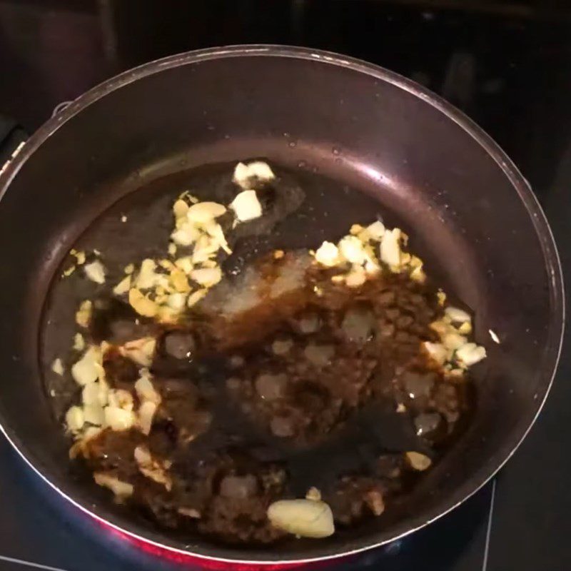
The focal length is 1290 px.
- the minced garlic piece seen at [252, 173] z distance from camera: 0.545 metres.
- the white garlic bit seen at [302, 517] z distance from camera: 0.459 metres.
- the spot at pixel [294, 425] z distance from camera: 0.479 metres.
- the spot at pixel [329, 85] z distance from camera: 0.528 metres.
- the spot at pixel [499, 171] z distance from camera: 0.500 metres.
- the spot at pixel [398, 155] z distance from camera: 0.544 metres.
